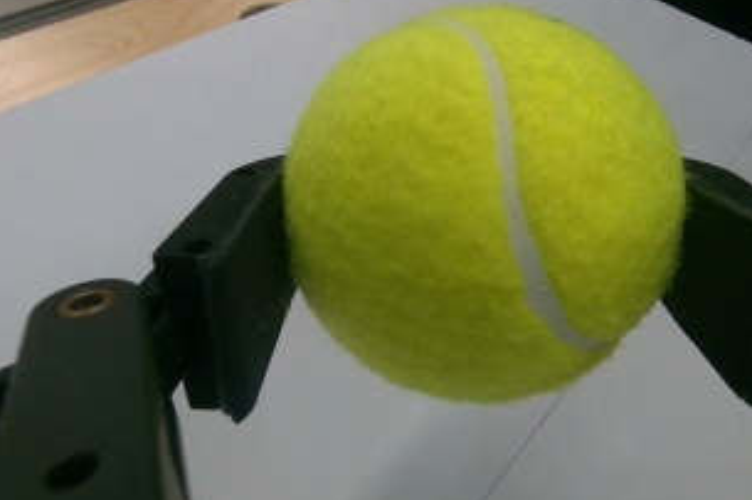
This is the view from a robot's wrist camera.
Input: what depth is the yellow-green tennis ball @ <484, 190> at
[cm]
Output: About 5.8 centimeters.
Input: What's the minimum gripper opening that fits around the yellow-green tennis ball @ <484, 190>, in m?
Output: About 0.051 meters.
